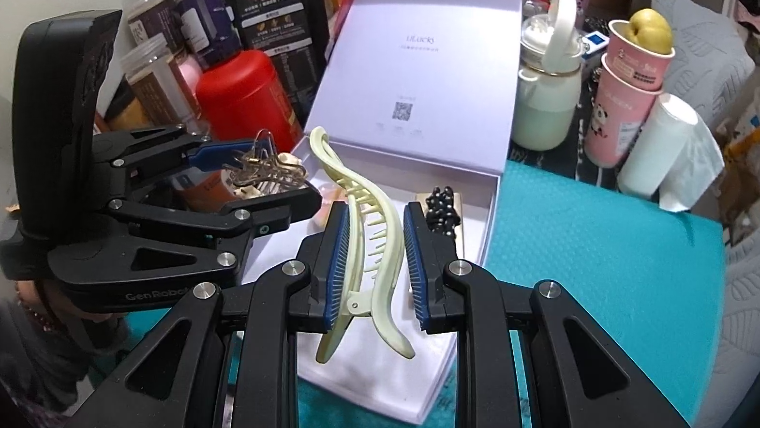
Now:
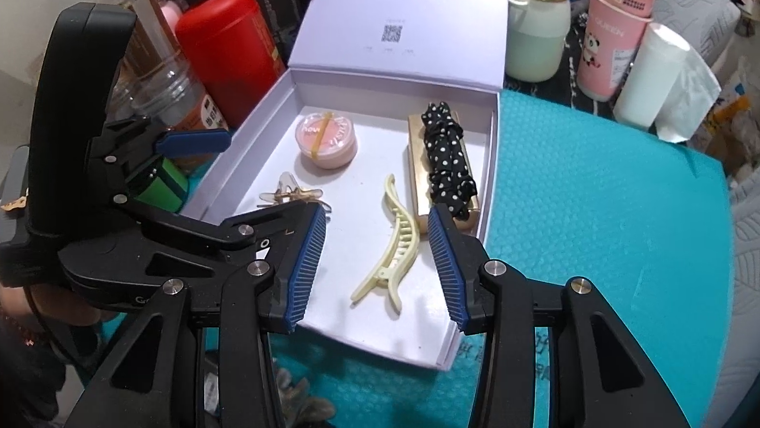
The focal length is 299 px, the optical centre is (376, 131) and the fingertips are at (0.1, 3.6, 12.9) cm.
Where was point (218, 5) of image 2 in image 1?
[237, 73]
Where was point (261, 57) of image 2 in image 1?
[278, 123]
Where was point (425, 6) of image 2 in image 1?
[436, 83]
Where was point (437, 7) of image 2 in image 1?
[447, 85]
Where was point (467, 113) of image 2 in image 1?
[469, 192]
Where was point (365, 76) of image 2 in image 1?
[376, 153]
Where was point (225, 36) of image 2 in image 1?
[243, 104]
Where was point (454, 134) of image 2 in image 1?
[451, 224]
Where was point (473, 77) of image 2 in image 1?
[477, 161]
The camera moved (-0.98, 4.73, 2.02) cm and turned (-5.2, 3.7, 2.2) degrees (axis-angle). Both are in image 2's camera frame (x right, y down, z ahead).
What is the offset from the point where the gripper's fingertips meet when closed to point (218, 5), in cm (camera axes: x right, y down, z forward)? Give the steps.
Match in image 1: (237, 73)
Lens distortion: too large to triangulate
Depth ≈ 25.2 cm
Right of the camera ≈ -16.0 cm
Down from the camera ≈ -12.8 cm
Offset = (right, down, depth) - fingertips = (-16.0, -12.8, 25.2) - (0.1, 3.6, 12.9) = (-16.1, -16.4, 12.3) cm
Between the fingers? no
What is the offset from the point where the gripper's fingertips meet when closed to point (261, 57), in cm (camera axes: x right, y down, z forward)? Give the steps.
Match in image 1: (278, 123)
Lens distortion: too large to triangulate
Depth ≈ 30.2 cm
Right of the camera ≈ -12.5 cm
Down from the camera ≈ -8.0 cm
Offset = (right, down, depth) - fingertips = (-12.5, -8.0, 30.2) - (0.1, 3.6, 12.9) = (-12.6, -11.6, 17.3) cm
Between the fingers? no
